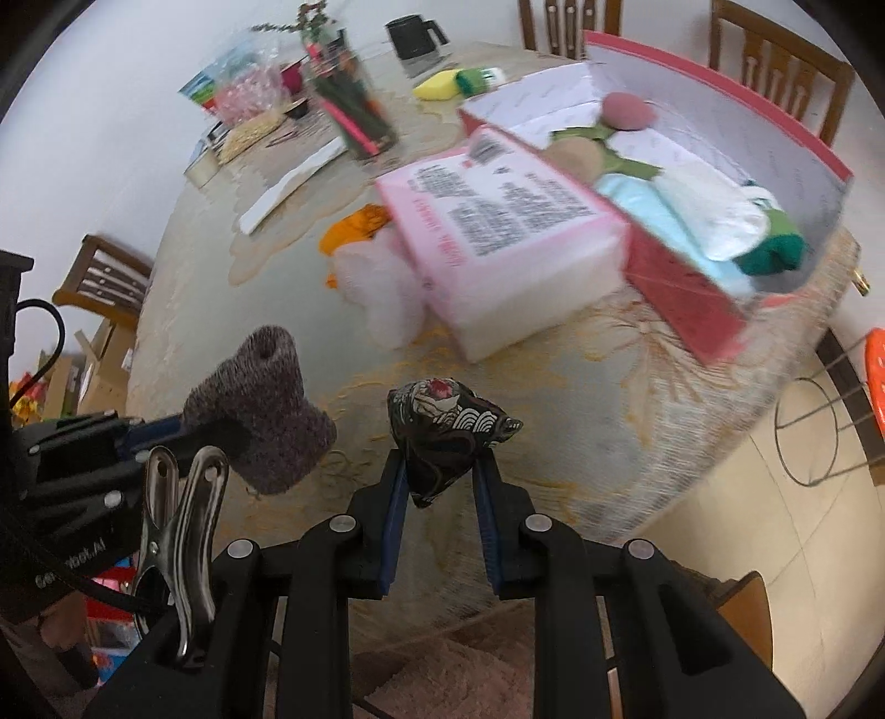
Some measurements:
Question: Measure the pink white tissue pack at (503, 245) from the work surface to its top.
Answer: 6.0 cm

